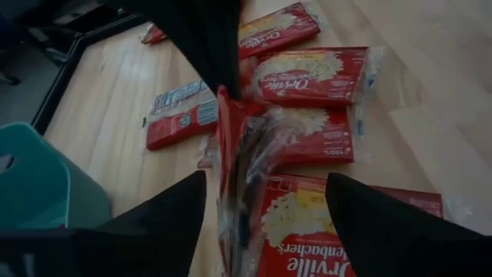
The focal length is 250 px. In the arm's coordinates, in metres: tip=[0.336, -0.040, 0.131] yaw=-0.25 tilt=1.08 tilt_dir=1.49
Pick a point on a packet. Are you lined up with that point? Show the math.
Packet: at (287, 27)
Going straight down, the gripper lands at: (306, 259)
Offset right in the image ≈ 0.025 m, ignoring height (the point only appears left of the landing spot because of the viewpoint)
Offset up in the image ≈ 0.327 m
Image right, in the arm's axes = (cos(yaw), sin(yaw)) = (cos(-0.25), sin(-0.25)) = (0.969, -0.247)
Image up, in the arm's axes = (-sin(yaw), cos(yaw)) = (0.247, 0.969)
Move = offset right × image right + offset up × image up = 0.025 × (0.969, -0.247) + 0.327 × (0.247, 0.969) = (0.105, 0.311) m
Target = tip + move = (0.336, -0.040) + (0.105, 0.311) = (0.441, 0.271) m
Length of the move = √(0.105² + 0.311²) = 0.328 m
Lined up (within 0.02 m)? 0.328 ≥ 0.02, so no
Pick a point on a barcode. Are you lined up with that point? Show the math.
Barcode: at (207, 108)
Going straight down, the gripper lands at: (306, 259)
Offset right in the image ≈ -0.098 m
Offset up in the image ≈ 0.189 m
Image right, in the arm's axes = (cos(yaw), sin(yaw)) = (cos(-0.25), sin(-0.25)) = (0.969, -0.247)
Image up, in the arm's axes = (-sin(yaw), cos(yaw)) = (0.247, 0.969)
Move = offset right × image right + offset up × image up = -0.098 × (0.969, -0.247) + 0.189 × (0.247, 0.969) = (-0.048, 0.207) m
Target = tip + move = (0.336, -0.040) + (-0.048, 0.207) = (0.288, 0.167) m
Length of the move = √((-0.048)² + 0.207²) = 0.212 m
Lined up (within 0.02 m)? 0.212 ≥ 0.02, so no
